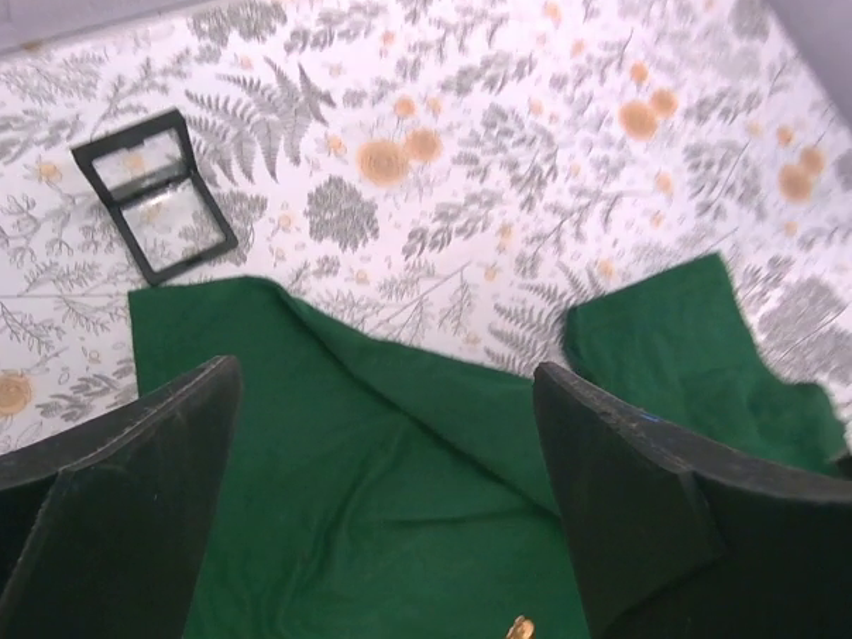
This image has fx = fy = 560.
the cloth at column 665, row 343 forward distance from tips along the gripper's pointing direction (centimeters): 20
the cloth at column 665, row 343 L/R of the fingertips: right
